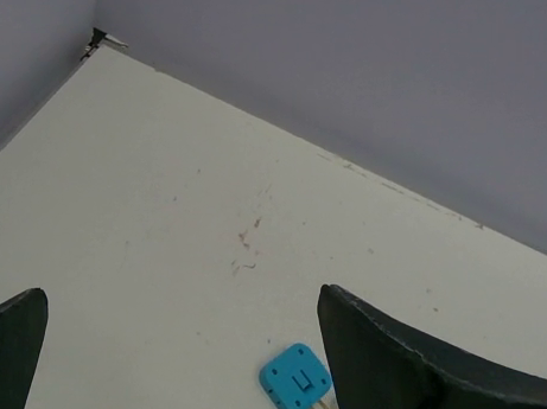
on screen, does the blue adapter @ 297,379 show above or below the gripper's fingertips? Below
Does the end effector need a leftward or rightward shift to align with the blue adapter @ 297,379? Right
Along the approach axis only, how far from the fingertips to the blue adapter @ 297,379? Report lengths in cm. About 10.2 centimeters
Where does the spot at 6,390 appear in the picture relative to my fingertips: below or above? Below
